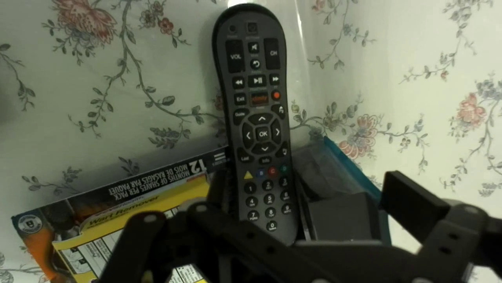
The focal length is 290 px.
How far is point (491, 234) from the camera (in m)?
0.110
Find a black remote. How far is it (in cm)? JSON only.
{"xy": [248, 33], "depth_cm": 19.0}
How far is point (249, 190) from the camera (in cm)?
21.4
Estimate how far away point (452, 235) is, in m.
0.091
